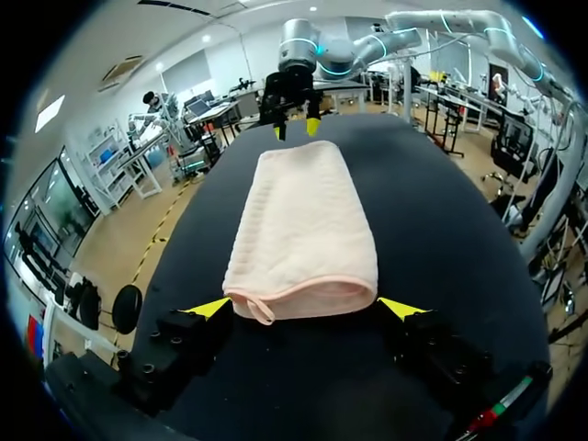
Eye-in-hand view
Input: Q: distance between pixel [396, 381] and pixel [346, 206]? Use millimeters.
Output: 232
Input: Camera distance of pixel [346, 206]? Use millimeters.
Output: 267
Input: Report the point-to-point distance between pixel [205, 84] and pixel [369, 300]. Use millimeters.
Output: 4838
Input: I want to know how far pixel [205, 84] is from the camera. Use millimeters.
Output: 3033
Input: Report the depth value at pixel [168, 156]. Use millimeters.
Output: 3156
